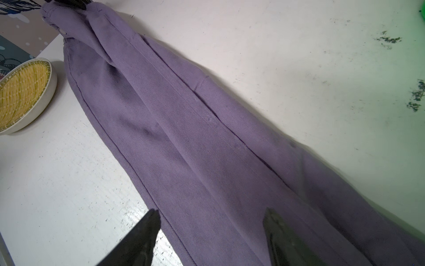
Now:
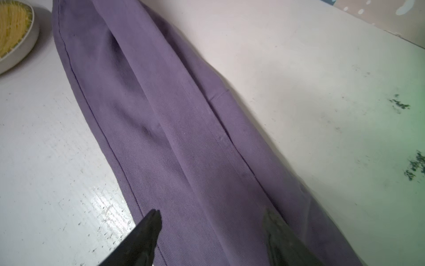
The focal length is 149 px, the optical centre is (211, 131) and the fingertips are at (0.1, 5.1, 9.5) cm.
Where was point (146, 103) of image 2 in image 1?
[143, 108]
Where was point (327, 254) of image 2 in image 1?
[329, 200]
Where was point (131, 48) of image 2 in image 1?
[127, 66]
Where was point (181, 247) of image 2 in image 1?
[191, 222]
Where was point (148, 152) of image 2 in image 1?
[151, 149]
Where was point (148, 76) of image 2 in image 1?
[141, 83]
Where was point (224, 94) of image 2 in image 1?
[204, 81]
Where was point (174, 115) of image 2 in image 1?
[166, 110]
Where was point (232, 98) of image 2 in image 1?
[212, 82]
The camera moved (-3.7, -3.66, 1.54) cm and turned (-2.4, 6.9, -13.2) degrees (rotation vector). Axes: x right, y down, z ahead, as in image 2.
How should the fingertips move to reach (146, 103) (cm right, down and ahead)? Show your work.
Match in image 1: (143, 108)
Lens distortion: small
Without the rotation = (143, 108) rotated by (2.4, -6.9, 13.2) degrees = (128, 82)
Parallax in y = 82 − 103 = -21 px
Pixels from centre = 82 − 131 = -49 px
Depth = (focal length × move down − pixels from centre × move ahead) / parallax = (149 × (-3.66) − (-49) × 1.54) / (-21) = (-545.34 − (-75.46)) / (-21) = -469.88 / (-21) = 22.4 cm
Right of the camera ≈ -9.8 cm
Down from the camera ≈ -4.0 cm
From the fingertips = (right, down, depth) − fingertips = (-9.8, -4.0, 22.4) − (0.1, 5.1, 9.5) = (-9.9, -9.1, 12.9) cm
Between the fingers? no
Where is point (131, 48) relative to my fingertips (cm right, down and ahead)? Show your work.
Match in image 1: (127, 66)
Lens distortion: small
Without the rotation = (127, 66) rotated by (2.4, -6.9, 13.2) degrees = (120, 32)
Parallax in y = 32 − 48 = -16 px
Pixels from centre = 32 − 131 = -99 px
Depth = (focal length × move down − pixels from centre × move ahead) / parallax = (149 × (-3.66) − (-99) × 1.54) / (-16) = (-545.34 − (-152.46)) / (-16) = -392.88 / (-16) = 24.6 cm
Right of the camera ≈ -13.2 cm
Down from the camera ≈ -12.8 cm
From the fingertips = (right, down, depth) − fingertips = (-13.2, -12.8, 24.6) − (0.1, 5.1, 9.5) = (-13.3, -17.9, 15.1) cm
Between the fingers? no
